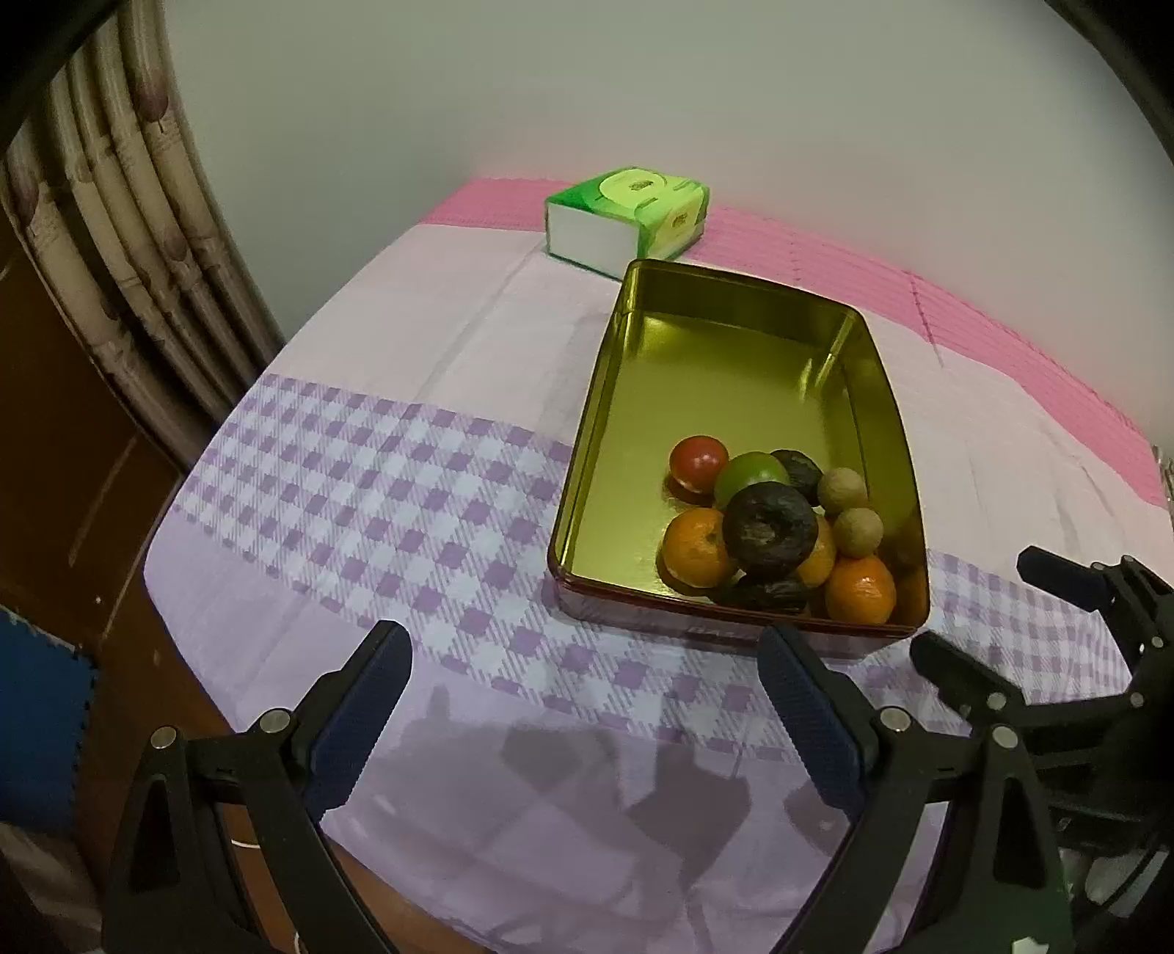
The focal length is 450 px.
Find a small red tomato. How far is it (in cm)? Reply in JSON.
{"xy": [698, 459], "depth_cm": 22.4}
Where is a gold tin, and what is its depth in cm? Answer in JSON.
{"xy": [739, 359], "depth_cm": 29.5}
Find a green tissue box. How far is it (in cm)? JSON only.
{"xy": [609, 220], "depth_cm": 30.6}
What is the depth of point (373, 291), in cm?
35.1
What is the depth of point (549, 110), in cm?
38.7
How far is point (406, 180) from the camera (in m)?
0.507
